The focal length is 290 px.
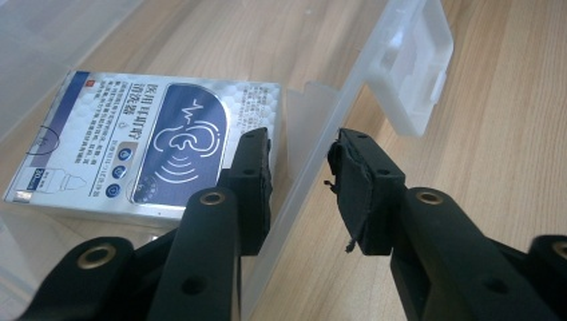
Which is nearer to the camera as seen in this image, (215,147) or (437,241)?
(437,241)

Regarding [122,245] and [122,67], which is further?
[122,67]

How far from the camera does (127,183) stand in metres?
0.150

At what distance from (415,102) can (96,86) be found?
182 mm

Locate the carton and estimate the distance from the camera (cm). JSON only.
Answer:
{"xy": [143, 142], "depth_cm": 15.9}

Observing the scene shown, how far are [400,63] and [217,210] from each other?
9.7 centimetres

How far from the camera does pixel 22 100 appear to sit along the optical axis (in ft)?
0.718

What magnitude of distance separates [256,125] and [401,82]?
0.077 meters

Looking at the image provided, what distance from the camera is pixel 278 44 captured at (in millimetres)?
237

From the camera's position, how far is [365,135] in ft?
0.331

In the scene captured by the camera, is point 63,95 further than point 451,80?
No

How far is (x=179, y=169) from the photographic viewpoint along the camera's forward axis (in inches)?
5.99

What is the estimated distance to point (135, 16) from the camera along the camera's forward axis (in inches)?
9.95

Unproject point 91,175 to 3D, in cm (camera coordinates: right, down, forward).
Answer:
(-10.1, 0.8, 15.2)

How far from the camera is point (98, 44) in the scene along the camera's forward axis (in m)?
0.240

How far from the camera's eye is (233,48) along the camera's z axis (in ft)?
0.774

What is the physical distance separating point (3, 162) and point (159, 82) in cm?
13.0

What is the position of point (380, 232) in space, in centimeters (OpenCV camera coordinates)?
(2.8, 2.0, 8.2)
